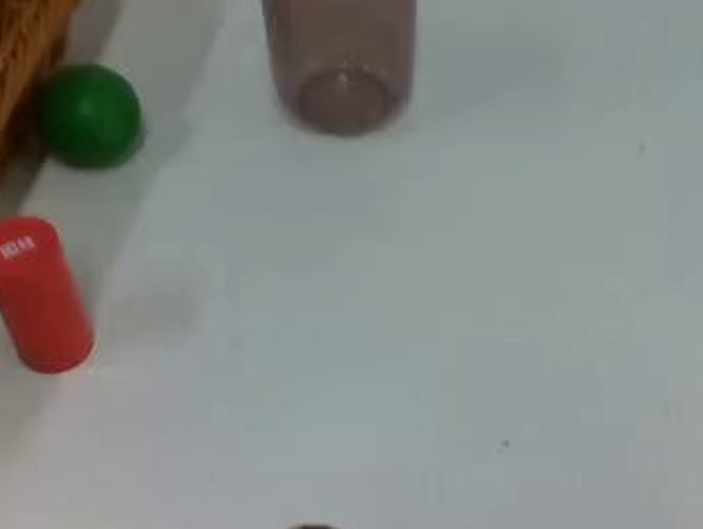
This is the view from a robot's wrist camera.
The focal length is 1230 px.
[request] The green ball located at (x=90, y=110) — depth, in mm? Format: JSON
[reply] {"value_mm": 519}
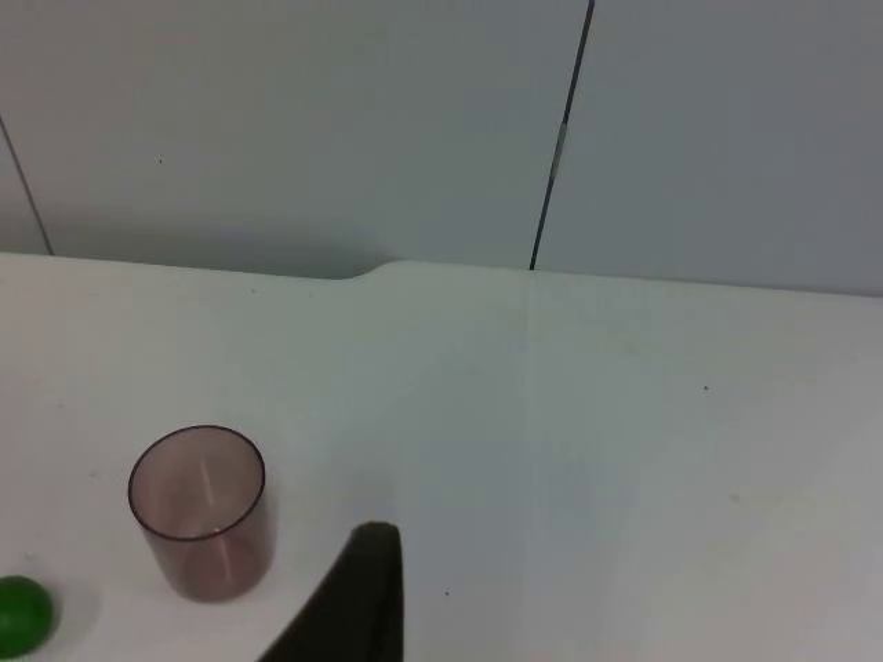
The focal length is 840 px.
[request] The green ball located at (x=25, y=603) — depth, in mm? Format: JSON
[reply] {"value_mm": 460}
